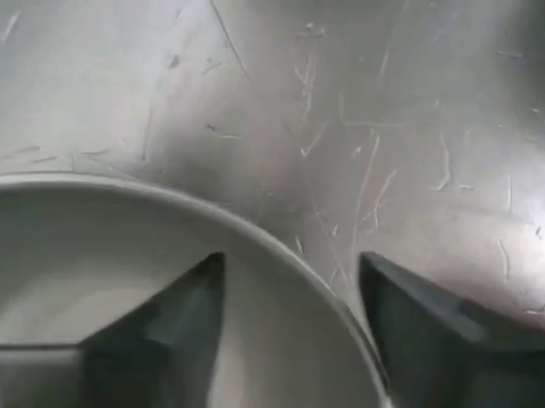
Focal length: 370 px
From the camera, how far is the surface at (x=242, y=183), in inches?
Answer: 5.9
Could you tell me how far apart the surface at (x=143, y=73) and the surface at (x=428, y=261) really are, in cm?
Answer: 15.0
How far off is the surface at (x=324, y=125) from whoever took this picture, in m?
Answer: 0.157
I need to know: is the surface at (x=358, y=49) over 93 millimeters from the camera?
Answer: yes
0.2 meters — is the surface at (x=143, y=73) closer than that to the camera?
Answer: yes
